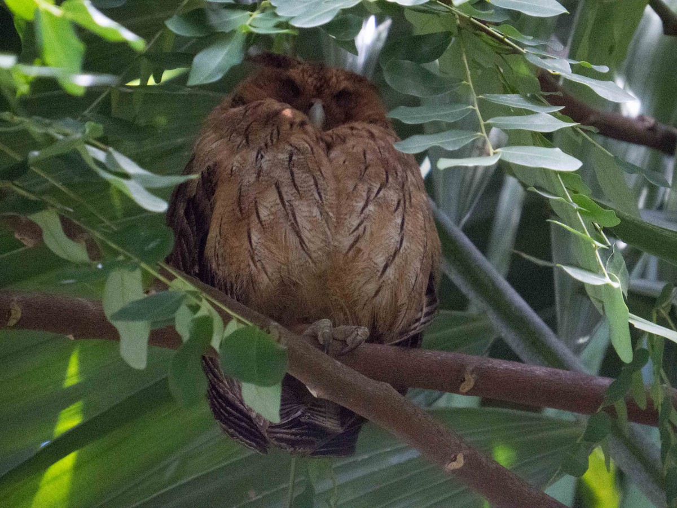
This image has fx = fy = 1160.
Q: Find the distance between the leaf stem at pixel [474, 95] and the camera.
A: 828 mm.
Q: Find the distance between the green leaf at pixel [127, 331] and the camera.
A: 761 mm.
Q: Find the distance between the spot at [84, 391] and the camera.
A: 1208 mm.
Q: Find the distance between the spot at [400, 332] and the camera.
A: 1121 mm.
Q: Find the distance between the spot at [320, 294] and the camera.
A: 1053 mm.
